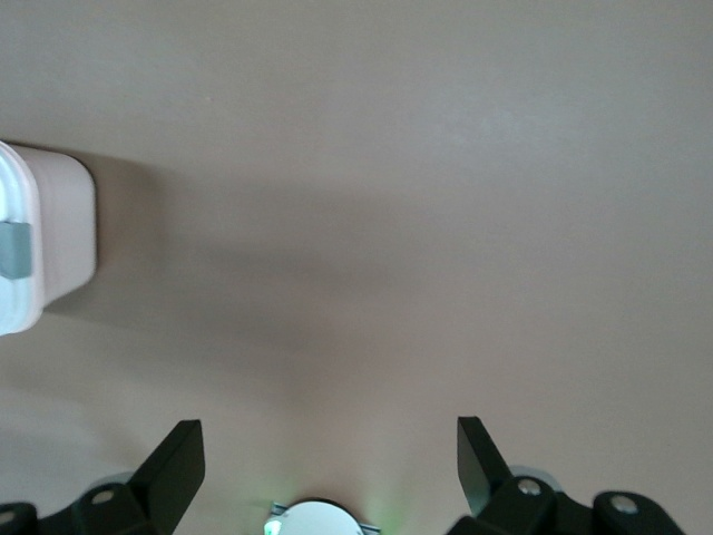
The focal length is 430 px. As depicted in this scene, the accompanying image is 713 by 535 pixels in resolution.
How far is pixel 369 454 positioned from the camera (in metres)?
0.677

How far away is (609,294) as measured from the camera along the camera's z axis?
564 mm

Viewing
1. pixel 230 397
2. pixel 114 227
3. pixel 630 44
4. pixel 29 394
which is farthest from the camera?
pixel 29 394

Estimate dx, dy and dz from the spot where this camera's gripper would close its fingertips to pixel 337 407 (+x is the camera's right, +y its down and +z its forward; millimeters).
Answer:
(-23, 152, 498)

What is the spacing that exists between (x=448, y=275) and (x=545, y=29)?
31.5 centimetres

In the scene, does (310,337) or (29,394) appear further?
(29,394)

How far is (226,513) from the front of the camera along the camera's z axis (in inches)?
29.46

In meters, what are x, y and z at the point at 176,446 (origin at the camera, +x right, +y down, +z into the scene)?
(-0.055, 0.053, 0.129)

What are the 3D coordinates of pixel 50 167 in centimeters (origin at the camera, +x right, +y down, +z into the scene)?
(-38.2, -12.6, 52.9)

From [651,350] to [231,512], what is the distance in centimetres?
71.3

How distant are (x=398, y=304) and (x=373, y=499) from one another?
1.122ft

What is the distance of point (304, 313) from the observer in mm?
627

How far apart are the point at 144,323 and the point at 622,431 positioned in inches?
28.67

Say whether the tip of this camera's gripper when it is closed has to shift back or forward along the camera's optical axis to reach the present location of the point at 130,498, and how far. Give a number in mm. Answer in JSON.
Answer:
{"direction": "back", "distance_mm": 60}

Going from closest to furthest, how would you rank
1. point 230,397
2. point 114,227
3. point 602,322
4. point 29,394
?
point 602,322
point 114,227
point 230,397
point 29,394

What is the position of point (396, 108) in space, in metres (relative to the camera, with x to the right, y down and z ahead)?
(0.046, -0.200, 0.537)

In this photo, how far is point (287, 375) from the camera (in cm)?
65.7

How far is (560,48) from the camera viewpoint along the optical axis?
49.6cm

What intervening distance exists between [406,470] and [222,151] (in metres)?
0.551

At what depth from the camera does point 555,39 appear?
1.623 feet

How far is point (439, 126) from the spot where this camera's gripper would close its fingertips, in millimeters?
455

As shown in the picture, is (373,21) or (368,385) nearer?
(373,21)

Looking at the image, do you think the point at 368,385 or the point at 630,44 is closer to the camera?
the point at 630,44

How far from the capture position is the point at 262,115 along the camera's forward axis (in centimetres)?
56.0

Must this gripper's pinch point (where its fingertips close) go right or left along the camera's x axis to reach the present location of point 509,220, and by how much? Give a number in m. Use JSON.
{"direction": "right", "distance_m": 0.205}

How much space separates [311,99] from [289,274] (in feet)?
0.776

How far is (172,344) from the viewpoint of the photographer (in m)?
0.669
